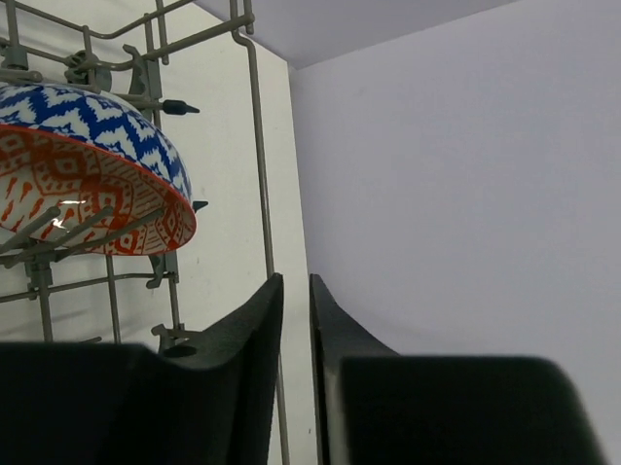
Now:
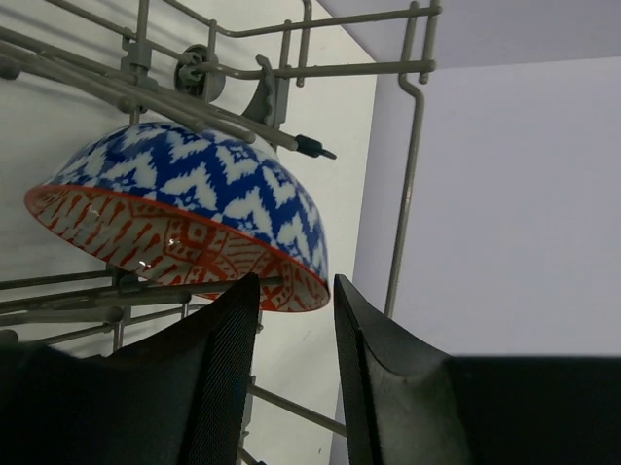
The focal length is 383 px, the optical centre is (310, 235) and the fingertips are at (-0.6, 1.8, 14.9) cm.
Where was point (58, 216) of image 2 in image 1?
out of view
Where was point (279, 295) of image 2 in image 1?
[177, 231]
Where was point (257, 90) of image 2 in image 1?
[133, 76]
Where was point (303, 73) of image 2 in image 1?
[164, 51]
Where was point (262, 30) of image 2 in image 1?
[128, 27]
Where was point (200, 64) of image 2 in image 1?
[82, 64]
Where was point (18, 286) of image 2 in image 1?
out of view
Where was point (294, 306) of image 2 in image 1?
[186, 234]
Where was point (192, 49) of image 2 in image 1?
[75, 55]
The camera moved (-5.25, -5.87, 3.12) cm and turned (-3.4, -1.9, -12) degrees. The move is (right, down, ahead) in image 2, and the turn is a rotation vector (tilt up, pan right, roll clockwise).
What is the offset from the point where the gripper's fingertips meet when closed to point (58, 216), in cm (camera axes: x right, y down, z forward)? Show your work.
In image 1: out of view, so can't triangulate
Depth ~ 16.1 cm
Right of the camera = (x - centre x) * depth / focal length = (58 - 310) * 16.1 / 383 = -10.6 cm
Down from the camera = (y - centre y) * depth / focal length = (216 - 235) * 16.1 / 383 = -0.8 cm
From the fingertips = (right, down, depth) - fingertips = (-10.6, -0.8, 16.1) - (-0.6, 1.8, 14.9) = (-10.0, -2.6, 1.2) cm
Between the fingers? no
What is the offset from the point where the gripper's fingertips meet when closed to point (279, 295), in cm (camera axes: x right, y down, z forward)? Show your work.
In image 1: (177, 231)
Lens distortion: small
Without the rotation = (177, 231) rotated by (3.4, 1.9, 12) degrees = (196, 182)
Shift in y = 182 - 295 = -113 px
Pixels from centre = 182 - 235 = -53 px
Depth = (focal length * move down - pixels from centre * move ahead) / shift = (383 * (-5.87) - (-53) * 3.12) / (-113) = (-2248.21 - (-165.36)) / (-113) = -2082.85 / (-113) = 18.4 cm
Right of the camera = (x - centre x) * depth / focal length = (279 - 310) * 18.4 / 383 = -1.5 cm
Down from the camera = (y - centre y) * depth / focal length = (295 - 235) * 18.4 / 383 = 2.9 cm
From the fingertips = (right, down, depth) - fingertips = (-1.5, 2.9, 18.4) - (-0.6, 1.8, 14.9) = (-0.9, 1.1, 3.5) cm
Between the fingers? no
